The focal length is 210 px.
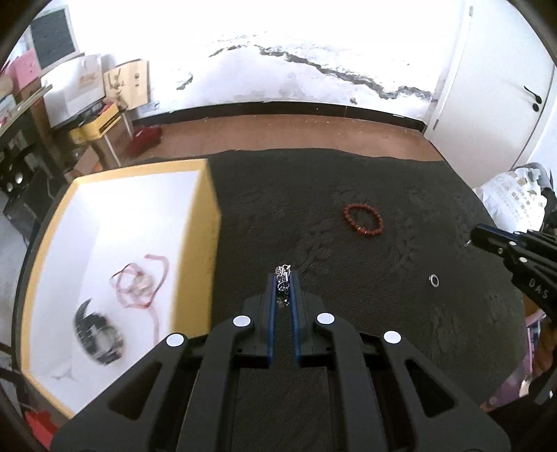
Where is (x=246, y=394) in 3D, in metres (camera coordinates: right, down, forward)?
(-0.036, 0.187, 0.180)

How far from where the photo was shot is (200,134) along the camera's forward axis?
1252mm

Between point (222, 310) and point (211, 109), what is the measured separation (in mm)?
1499

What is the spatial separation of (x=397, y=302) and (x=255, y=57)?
58.01 inches

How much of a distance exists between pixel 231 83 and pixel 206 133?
39.4 cm

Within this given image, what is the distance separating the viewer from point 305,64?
1124mm

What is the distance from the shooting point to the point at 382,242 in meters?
0.303

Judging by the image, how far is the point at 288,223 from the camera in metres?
0.316

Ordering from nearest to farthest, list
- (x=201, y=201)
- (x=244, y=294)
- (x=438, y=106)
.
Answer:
1. (x=201, y=201)
2. (x=244, y=294)
3. (x=438, y=106)

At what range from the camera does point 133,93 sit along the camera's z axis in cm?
95.1

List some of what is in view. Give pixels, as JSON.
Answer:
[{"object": "silver chain", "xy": [283, 282]}]

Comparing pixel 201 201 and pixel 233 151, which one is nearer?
pixel 201 201

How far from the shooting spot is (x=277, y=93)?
1.291 m

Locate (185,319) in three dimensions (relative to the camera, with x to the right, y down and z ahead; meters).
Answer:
(-0.076, 0.076, 0.148)

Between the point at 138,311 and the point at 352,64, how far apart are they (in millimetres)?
1673

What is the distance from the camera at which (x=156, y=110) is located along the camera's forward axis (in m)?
1.237

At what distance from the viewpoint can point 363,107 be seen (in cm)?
138.8

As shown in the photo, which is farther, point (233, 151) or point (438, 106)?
point (438, 106)
